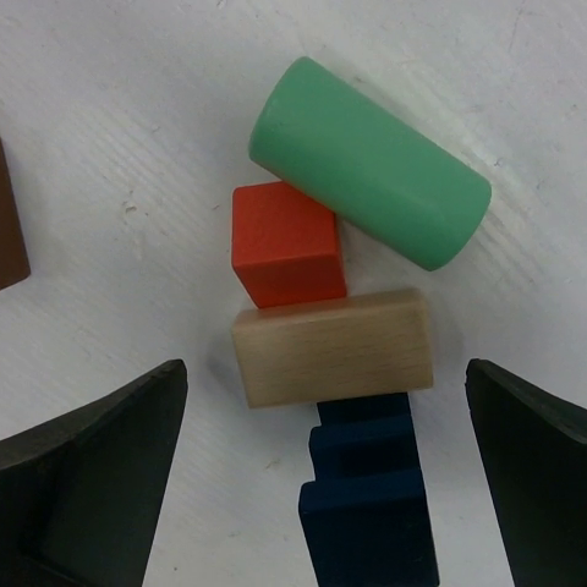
Am I, at my fingertips, closer than 3 cm to the green cylinder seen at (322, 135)? Answer yes or no. Answer: No
Which direction, left or right, aligns the end effector with the plain wood block seen at (363, 345)? Answer: Right, as far as I can tell.
Work out how far left or right the blue block seen at (366, 525) is from the claw. Measure in centimetres. Answer: Close to 0.9 cm right.
